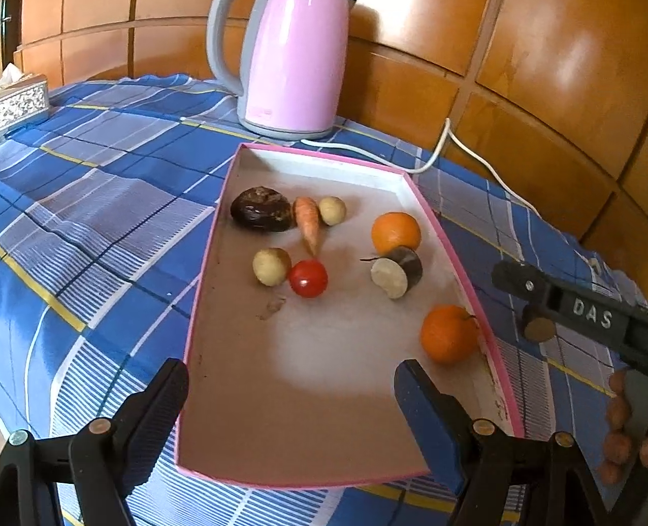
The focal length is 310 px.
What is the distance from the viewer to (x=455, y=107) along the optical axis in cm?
47.6

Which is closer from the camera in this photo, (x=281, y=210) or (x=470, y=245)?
(x=281, y=210)

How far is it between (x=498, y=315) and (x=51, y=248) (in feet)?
1.31

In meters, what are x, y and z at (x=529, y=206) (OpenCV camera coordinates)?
(0.376, -0.104, 0.472)

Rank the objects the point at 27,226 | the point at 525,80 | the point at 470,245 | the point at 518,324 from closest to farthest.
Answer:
the point at 27,226 → the point at 518,324 → the point at 470,245 → the point at 525,80

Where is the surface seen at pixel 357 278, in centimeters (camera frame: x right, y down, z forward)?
(2.5, 1.2, 23.8)

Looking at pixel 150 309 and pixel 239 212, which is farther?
pixel 239 212

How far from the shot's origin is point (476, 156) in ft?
1.51

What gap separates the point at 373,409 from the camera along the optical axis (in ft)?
0.54

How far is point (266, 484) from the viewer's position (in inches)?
3.95

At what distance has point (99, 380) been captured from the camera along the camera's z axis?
5.29 inches

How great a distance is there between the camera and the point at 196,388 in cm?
14.7

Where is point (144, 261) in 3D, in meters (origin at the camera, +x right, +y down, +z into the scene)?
(-0.128, -0.002, 0.199)

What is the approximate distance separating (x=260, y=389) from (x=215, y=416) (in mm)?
29

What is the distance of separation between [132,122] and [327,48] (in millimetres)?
308

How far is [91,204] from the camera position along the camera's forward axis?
230 millimetres

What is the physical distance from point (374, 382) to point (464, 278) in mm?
113

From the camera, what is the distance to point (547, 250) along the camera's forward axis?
1.325 ft

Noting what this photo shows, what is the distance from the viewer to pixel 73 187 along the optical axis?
0.24 m

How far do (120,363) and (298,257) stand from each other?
0.15m

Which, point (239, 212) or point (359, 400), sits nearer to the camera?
point (359, 400)

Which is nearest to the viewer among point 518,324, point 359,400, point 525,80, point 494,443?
point 494,443

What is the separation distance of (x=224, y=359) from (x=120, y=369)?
6.3cm
